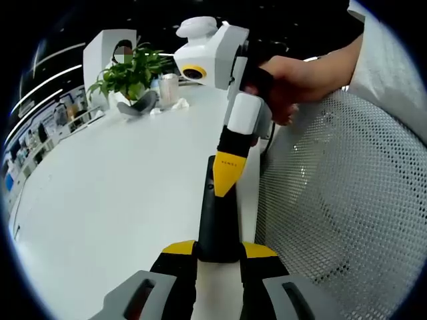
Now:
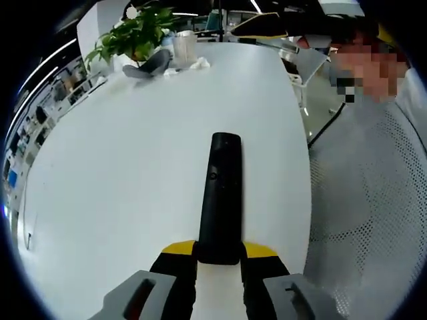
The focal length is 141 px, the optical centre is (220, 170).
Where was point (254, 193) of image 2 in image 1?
[200, 193]
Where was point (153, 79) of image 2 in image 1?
[142, 117]
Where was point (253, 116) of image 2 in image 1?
[213, 140]
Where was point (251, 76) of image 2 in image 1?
[222, 111]
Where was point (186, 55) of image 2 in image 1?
[169, 96]
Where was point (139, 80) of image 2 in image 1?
[130, 117]
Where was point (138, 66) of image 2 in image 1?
[130, 104]
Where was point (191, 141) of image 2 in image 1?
[160, 160]
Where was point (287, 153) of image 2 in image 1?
hidden
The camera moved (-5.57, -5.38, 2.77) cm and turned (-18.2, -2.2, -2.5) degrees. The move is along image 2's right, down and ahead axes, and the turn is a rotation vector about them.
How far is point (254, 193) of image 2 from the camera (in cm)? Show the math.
Same point in image 1: (200, 193)
Lens distortion: small
Without the rotation = (200, 193) rotated by (18.2, 2.2, 2.5) degrees = (206, 147)
Shift in x = 206 − 254 = -48 px
Pixels from centre = 206 − 220 = -14 px
Depth = (focal length × move right − pixels from centre × move ahead) / shift = (141 × (-5.57) − (-14) × 2.77) / (-48) = (-785.37 − (-38.78)) / (-48) = -746.59 / (-48) = 15.6 cm
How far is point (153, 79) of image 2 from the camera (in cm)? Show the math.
Same point in image 1: (142, 117)
Lens distortion: too large to triangulate
Depth ≈ 34.1 cm
